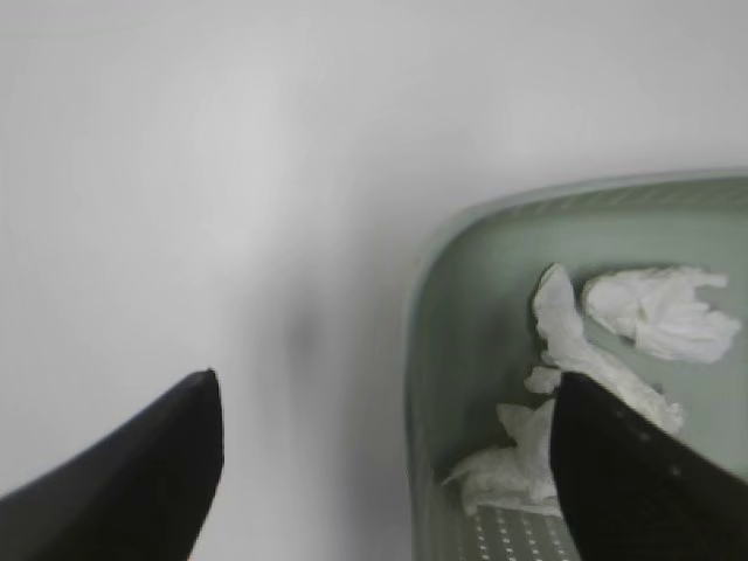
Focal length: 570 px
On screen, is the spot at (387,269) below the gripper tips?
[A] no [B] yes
A
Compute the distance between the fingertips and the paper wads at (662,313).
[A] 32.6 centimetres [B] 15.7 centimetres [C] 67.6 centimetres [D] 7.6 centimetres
B
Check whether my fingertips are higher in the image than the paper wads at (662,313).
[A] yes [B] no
B
